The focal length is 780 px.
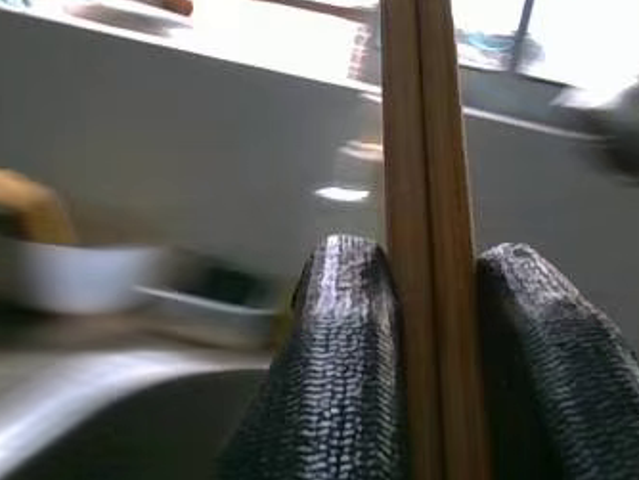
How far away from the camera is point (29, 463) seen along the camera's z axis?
0.372 metres

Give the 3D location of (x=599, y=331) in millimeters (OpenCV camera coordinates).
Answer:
(27, 9, 74)

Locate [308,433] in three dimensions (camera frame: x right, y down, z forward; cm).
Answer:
(-0.1, 1.5, 6.3)

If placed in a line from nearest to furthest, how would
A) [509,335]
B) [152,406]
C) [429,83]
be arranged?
[509,335], [429,83], [152,406]

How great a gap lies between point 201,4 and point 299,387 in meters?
0.736

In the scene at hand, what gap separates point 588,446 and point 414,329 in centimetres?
3.0

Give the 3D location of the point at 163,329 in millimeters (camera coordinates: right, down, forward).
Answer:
(-105, 61, 536)

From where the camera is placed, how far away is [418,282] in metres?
0.092

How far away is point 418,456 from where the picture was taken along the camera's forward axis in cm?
8.1

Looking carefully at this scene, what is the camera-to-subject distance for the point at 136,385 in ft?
1.507

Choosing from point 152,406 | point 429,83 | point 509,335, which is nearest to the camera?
point 509,335

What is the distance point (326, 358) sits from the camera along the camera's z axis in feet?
0.233

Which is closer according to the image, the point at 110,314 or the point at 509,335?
the point at 509,335

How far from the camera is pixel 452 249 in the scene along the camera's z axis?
3.70 inches

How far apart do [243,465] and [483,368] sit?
35 mm

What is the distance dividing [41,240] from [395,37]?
17.56 inches

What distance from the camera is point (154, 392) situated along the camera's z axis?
18.44 inches

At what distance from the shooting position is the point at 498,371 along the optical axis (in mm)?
83

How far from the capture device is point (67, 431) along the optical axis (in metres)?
0.402

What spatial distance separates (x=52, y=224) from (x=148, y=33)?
20.7 cm

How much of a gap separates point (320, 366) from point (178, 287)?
1.635ft

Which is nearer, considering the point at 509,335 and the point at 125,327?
the point at 509,335
